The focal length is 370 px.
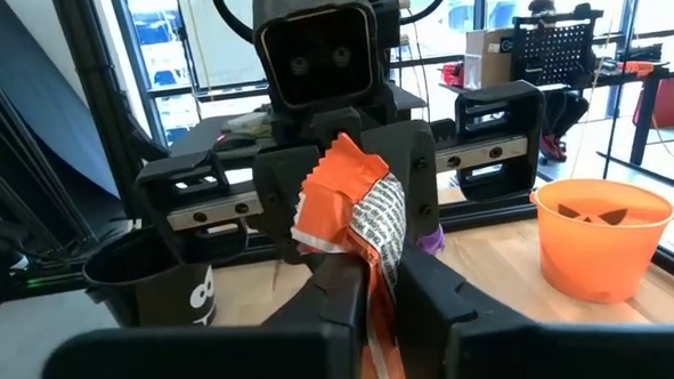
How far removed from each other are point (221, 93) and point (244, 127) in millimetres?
2020

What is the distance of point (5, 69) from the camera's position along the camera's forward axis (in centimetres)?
220.2

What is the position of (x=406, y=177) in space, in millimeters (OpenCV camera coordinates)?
(28, -5, 146)

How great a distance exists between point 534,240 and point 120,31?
3.591m

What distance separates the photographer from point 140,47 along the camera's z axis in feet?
10.364

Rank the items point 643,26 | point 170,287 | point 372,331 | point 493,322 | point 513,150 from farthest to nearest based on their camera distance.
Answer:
1. point 643,26
2. point 170,287
3. point 513,150
4. point 372,331
5. point 493,322

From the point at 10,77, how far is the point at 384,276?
2.975 meters

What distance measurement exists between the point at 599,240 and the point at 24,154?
2.736 metres

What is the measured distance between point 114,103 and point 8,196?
7.177ft

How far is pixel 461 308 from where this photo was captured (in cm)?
6.3

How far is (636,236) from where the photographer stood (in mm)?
403

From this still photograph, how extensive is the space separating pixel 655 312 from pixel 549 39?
2.206m

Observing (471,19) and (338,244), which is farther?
(471,19)

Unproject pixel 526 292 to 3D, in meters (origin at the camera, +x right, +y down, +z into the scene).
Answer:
(0.253, 0.138, 0.486)

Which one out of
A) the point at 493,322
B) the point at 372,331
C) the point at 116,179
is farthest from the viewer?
the point at 116,179

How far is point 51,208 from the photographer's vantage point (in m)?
2.331

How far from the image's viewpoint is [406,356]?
0.086m

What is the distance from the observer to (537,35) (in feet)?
7.039

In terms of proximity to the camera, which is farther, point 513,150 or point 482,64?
point 482,64

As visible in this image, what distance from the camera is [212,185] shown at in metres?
0.179

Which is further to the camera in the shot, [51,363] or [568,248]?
[568,248]

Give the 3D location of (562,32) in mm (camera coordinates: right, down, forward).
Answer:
(1345, -934, 2140)

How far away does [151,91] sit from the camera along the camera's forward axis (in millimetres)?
3315
